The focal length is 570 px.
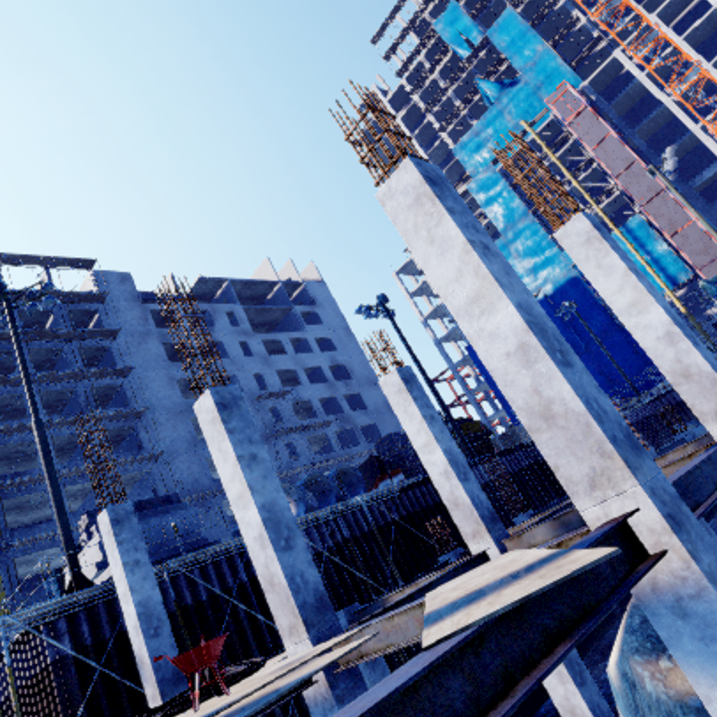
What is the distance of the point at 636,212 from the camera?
58728 millimetres

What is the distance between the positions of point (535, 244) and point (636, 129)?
48.2ft

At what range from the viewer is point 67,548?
625 inches

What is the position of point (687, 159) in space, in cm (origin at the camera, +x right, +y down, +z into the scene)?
(3351, -2061, 6074)

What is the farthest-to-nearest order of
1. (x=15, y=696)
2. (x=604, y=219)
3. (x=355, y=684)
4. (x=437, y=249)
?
(x=604, y=219) > (x=15, y=696) > (x=355, y=684) > (x=437, y=249)

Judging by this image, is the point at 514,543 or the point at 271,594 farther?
the point at 514,543

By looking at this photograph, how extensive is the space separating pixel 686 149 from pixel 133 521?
65554mm

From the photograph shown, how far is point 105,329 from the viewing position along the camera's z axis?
4672cm

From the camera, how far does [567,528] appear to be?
10959 millimetres

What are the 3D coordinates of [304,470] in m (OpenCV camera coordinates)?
(-5.43, 10.67, 54.58)

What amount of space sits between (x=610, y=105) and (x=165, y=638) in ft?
220

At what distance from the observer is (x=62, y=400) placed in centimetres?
4542

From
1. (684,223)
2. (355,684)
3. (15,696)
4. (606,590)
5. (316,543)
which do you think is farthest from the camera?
(684,223)

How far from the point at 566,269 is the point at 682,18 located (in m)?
27.7

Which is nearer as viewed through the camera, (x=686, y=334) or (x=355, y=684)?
(x=355, y=684)

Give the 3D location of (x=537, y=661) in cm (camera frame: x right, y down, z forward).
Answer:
(101, 173, 344)

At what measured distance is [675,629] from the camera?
4.95 meters

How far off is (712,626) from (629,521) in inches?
35.1

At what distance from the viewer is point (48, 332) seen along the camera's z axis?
43536mm

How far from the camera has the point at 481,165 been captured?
241 feet

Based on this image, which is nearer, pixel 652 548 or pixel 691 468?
pixel 652 548

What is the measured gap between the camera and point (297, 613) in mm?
8016

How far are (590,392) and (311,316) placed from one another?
6704 centimetres
